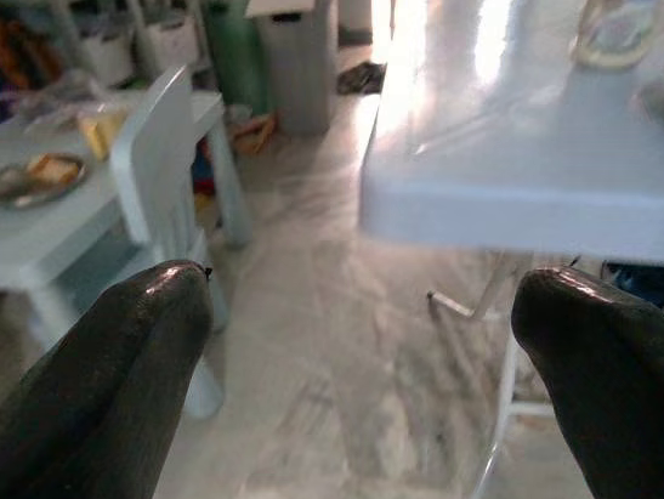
<question>What's the camera's distance to the spot at 565,407 (cm)? Digits only.</question>
<answer>8.5</answer>
<question>I need the depth offset of the spot at 589,16 relative to the spot at 592,386, please. Use cm. Digits only.</question>
<answer>32.8</answer>
<question>what is distance between the spot at 419,173 and the spot at 589,16
Use cm. Digits only.</question>
<answer>24.6</answer>
<question>What's the depth of the spot at 54,203 in this frame (cm)? Digits only.</question>
<answer>81.5</answer>
<question>how far past the spot at 652,140 is the spot at 32,270, depth-wise
Use cm. Digits only.</question>
<answer>36.9</answer>
<question>Depth reading at the spot at 419,173 (cm)? Digits only.</question>
<answer>28.8</answer>
<question>What's the distance between the spot at 32,270 and the spot at 54,203 (cm)? Digits only.</question>
<answer>17.4</answer>
